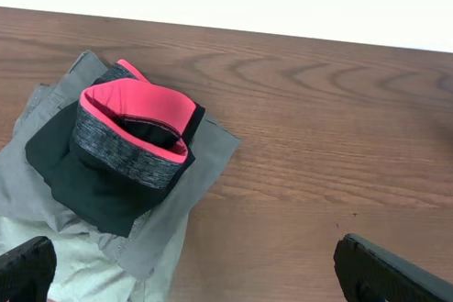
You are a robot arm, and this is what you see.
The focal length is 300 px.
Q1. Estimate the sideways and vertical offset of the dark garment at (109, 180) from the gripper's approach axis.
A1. left 9.7 centimeters and down 11.0 centimeters

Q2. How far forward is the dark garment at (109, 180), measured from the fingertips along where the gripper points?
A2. 21.2 centimeters

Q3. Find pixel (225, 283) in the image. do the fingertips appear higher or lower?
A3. higher

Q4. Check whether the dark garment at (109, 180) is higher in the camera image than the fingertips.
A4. yes

